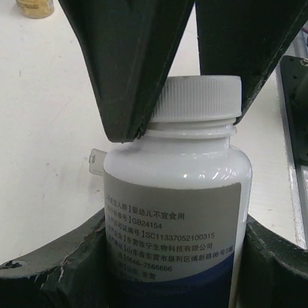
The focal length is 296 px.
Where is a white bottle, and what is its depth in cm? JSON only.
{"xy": [174, 217], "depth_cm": 8.2}
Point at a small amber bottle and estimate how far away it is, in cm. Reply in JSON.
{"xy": [34, 2], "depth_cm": 41.0}
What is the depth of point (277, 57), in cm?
9.3
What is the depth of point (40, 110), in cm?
34.7
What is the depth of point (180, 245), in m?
0.085
